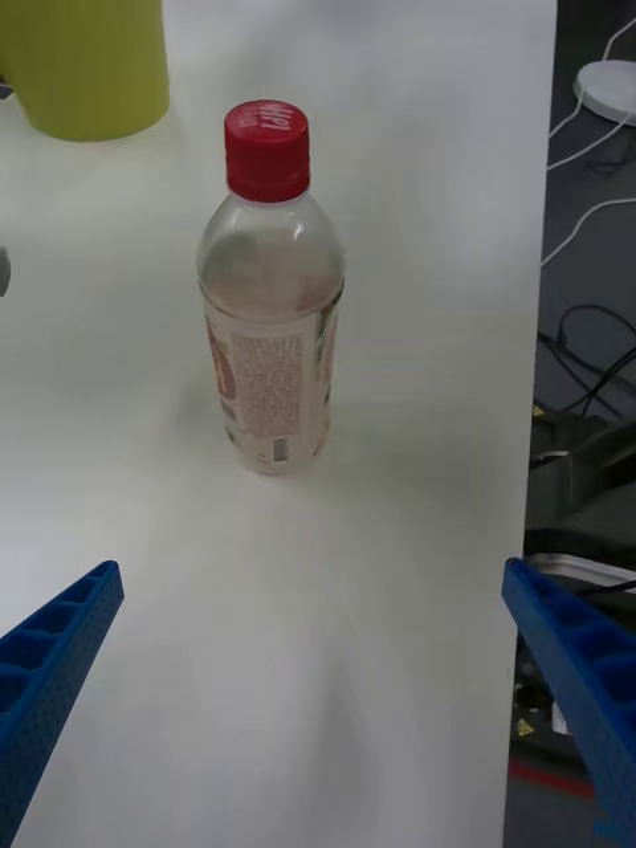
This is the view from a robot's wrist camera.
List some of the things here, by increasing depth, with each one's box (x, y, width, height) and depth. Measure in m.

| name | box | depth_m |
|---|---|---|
| plastic bottle with red cap | [197, 101, 147, 373] | 0.208 |
| yellow-green cup | [0, 0, 170, 140] | 0.485 |
| black cable | [539, 334, 84, 85] | 1.444 |
| black cable | [556, 303, 80, 43] | 1.451 |

